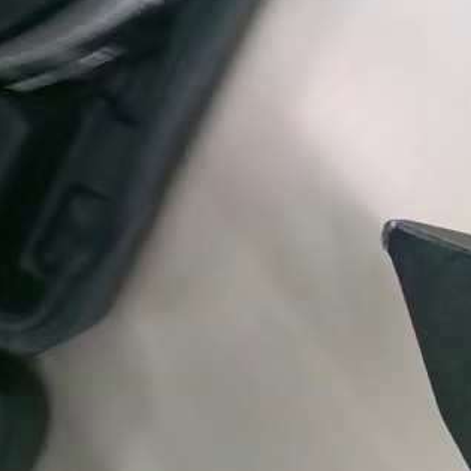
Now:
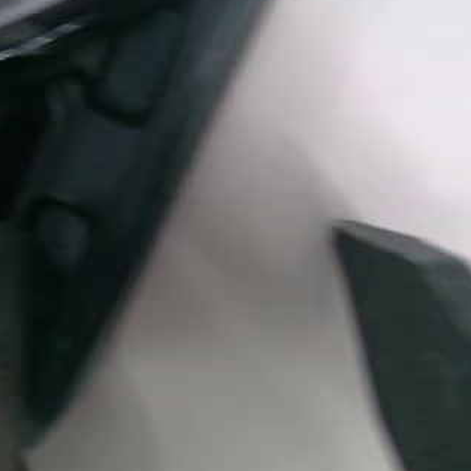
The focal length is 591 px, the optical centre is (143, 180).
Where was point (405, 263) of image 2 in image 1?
on the gripper
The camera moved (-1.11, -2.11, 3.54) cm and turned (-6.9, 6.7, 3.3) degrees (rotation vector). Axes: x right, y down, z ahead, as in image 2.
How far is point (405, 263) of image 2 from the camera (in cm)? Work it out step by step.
Match in image 1: it moves with the camera, so can't triangulate
Depth ≈ 8.1 cm
